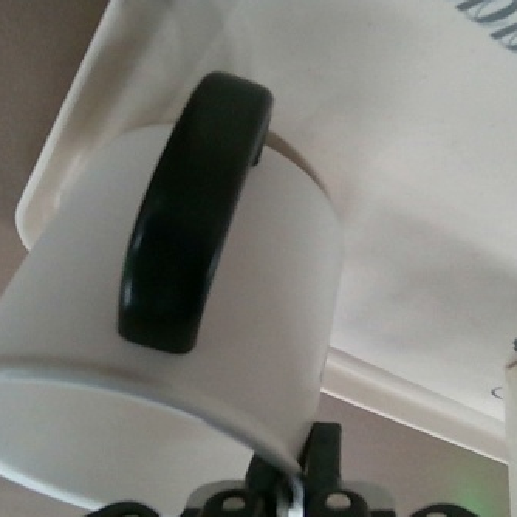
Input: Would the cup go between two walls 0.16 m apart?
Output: Yes.
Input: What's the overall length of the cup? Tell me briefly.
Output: Looks like 0.119 m.
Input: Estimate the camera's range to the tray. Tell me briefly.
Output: About 0.176 m.
